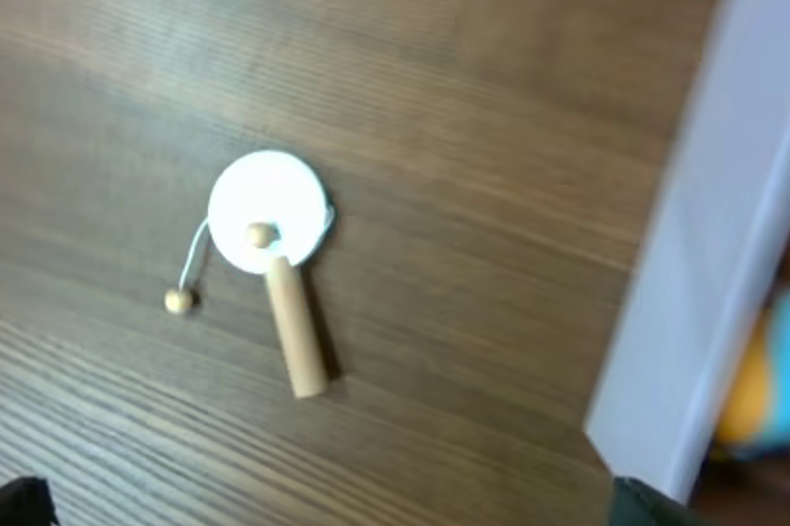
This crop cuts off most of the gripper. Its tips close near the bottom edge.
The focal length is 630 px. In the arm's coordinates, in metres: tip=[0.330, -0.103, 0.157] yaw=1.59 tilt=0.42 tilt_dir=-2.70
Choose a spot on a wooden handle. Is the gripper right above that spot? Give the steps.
Wooden handle: pixel (289, 311)
Spot straight below the gripper: (406, 337)
Error right in the picture ≈ -0.046 m
Error up in the picture ≈ 0.012 m
Picture right, in the arm's axes = (cos(yaw), sin(yaw)) = (cos(1.59), sin(1.59)) = (-0.019, 1.000)
Picture up, in the arm's axes = (-sin(yaw), cos(yaw)) = (-1.000, -0.019)
Move = error right * picture right + error up * picture up = -0.046 * (-0.019, 1.000) + 0.012 * (-1.000, -0.019) = (-0.011, -0.046) m
Goal = tip + move = (0.330, -0.103) + (-0.011, -0.046) = (0.319, -0.149) m
Distance to move = sqrt((-0.011)^2 + (-0.046)^2) = 0.047 m
Lined up (within 0.02 m)? 0.047 >= 0.02, so no
